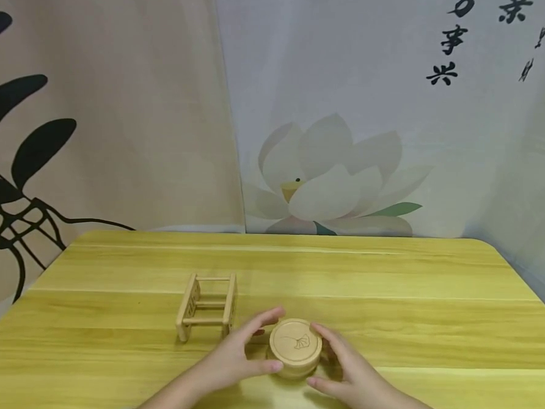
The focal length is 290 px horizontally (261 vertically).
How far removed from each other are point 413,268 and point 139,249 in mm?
602

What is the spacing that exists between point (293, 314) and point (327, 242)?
0.709 ft

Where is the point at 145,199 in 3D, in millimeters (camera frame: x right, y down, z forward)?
(-279, -12, 657)

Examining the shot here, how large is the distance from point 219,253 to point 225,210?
0.11 metres

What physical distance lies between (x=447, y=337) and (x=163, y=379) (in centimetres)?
45.3

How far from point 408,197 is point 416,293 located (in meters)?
0.23

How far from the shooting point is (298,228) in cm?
72.7

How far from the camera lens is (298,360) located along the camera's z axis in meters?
0.40

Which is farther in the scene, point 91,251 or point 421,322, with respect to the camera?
point 91,251

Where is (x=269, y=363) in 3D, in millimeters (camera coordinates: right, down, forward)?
(-3, 220, 363)

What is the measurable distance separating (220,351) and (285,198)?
0.37 m

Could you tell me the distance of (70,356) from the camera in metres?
0.45

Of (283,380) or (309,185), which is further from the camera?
(309,185)

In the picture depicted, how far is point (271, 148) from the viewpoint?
0.58 metres

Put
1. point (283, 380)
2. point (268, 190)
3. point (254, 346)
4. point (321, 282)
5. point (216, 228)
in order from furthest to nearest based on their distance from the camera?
point (216, 228) > point (268, 190) > point (321, 282) > point (254, 346) > point (283, 380)

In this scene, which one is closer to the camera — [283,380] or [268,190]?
[283,380]

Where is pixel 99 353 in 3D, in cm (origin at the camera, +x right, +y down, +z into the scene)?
(-26.3, 25.2, 45.7)

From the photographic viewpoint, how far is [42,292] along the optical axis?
1.847 ft

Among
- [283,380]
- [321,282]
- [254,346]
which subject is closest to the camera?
[283,380]

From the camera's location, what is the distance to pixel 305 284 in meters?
0.58

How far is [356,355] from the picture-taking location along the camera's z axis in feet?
1.31

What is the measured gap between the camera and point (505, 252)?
658 mm

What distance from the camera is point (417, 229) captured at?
703mm
